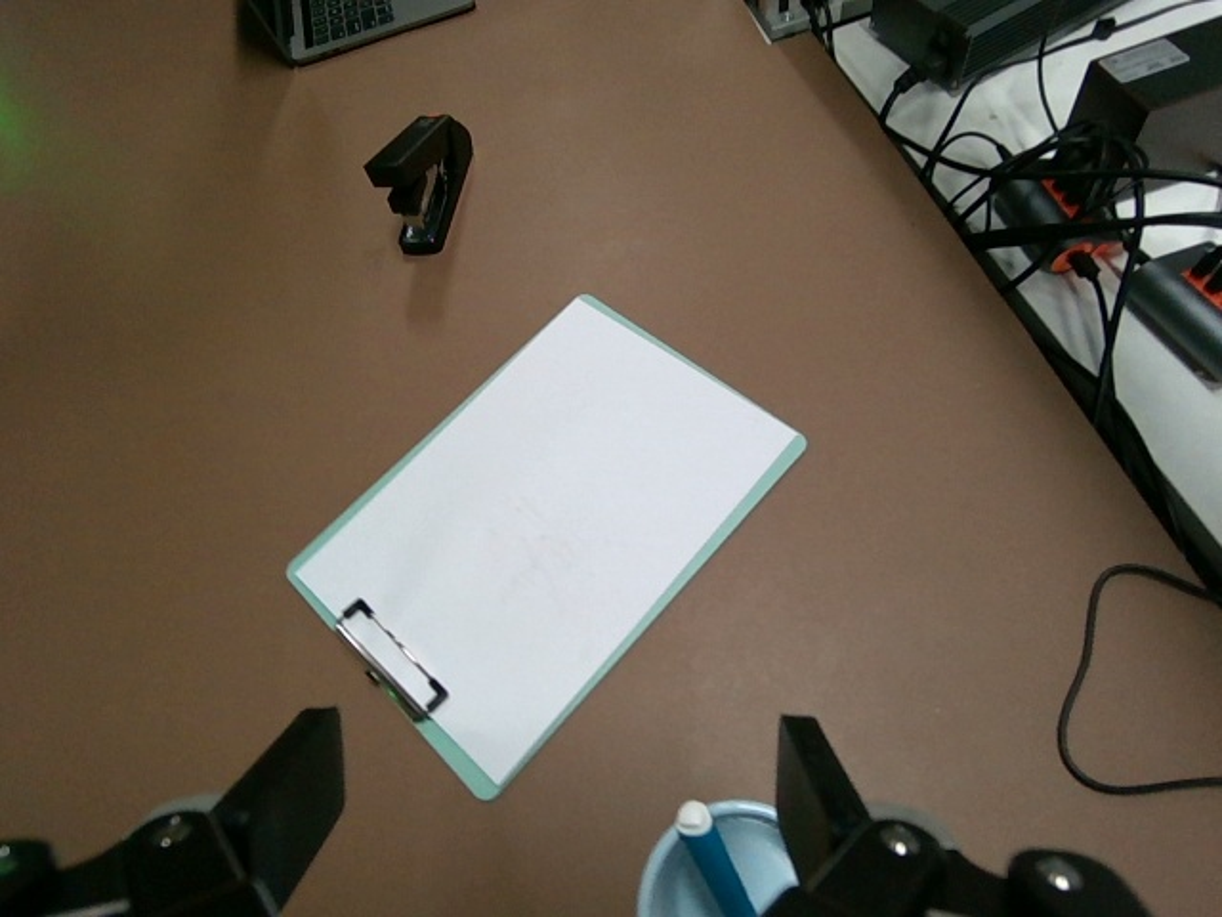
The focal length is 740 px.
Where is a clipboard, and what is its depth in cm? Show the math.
Position in the image: (493, 574)
Endpoints: (384, 687), (702, 370)
Span in pixels = sqrt((702 - 384)**2 + (687 - 370)**2) = 449 px
Actual span ~ 30.6 cm
Depth = focal length * actual span / span in pixels = 740 * 30.6 / 449 = 50.4 cm
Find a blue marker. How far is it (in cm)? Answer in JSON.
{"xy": [701, 839], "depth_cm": 30.6}
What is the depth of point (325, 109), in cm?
76.9
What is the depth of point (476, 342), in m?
0.59
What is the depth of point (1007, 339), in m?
0.52
